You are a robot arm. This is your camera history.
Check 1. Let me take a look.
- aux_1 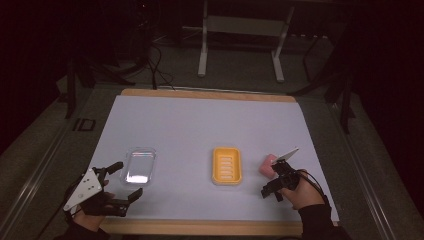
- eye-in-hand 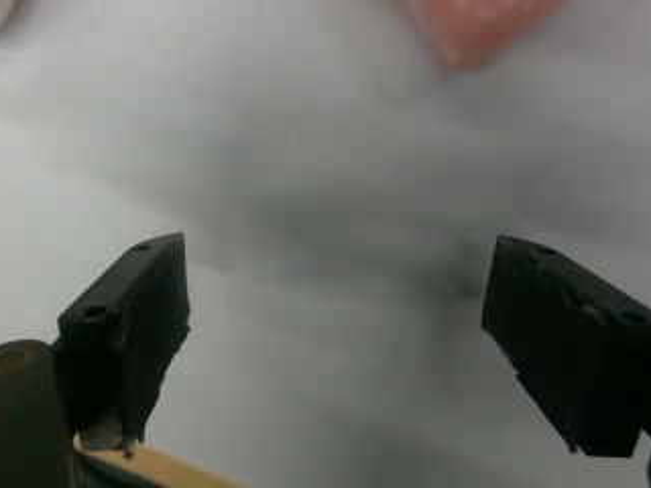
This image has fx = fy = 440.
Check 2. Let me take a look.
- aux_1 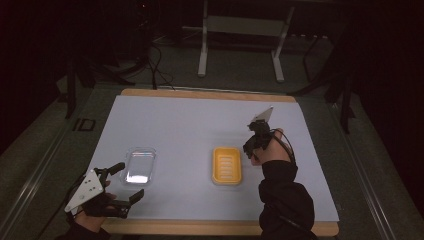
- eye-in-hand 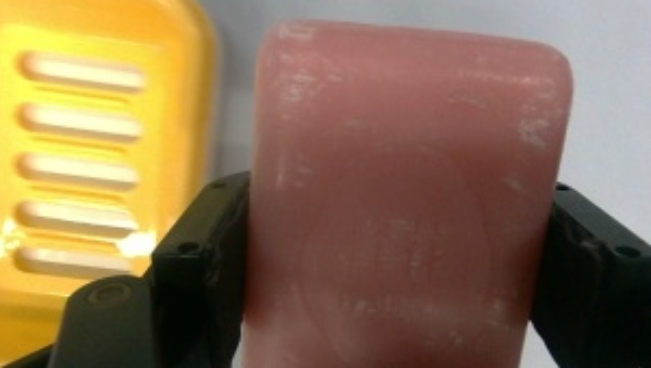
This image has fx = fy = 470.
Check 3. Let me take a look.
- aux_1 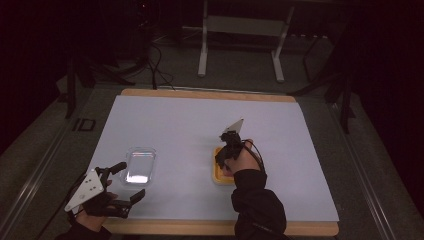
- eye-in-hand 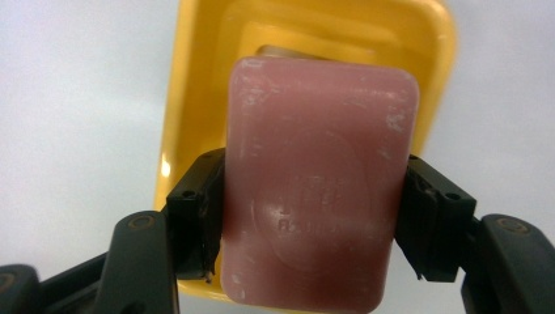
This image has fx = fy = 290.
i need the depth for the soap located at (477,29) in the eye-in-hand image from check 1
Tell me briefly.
Roughly 8.2 centimeters.
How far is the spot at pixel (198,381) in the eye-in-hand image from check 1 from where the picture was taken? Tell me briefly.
Looks like 13.5 centimeters.
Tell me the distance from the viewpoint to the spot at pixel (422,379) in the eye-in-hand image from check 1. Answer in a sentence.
It's about 12.6 centimeters away.
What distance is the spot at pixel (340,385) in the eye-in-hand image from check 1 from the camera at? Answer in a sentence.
The camera is 13.0 centimeters from the spot at pixel (340,385) in the eye-in-hand image from check 1.
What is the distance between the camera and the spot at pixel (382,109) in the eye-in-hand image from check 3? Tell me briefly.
Estimated at 6.6 centimeters.
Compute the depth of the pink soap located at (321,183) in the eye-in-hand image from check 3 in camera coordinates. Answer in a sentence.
The depth is 7.0 centimeters.
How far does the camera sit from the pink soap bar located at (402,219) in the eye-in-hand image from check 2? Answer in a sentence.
The pink soap bar located at (402,219) in the eye-in-hand image from check 2 sits about 6.9 centimeters away.
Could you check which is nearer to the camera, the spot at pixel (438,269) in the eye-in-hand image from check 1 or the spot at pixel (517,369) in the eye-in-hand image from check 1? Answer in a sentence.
The spot at pixel (517,369) in the eye-in-hand image from check 1 is the nearer one.
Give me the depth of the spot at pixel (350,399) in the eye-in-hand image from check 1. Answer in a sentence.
The spot at pixel (350,399) in the eye-in-hand image from check 1 sits about 13.0 centimeters away.
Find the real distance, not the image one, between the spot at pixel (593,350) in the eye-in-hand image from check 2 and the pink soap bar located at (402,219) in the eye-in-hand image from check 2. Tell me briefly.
approx 3.2 centimeters
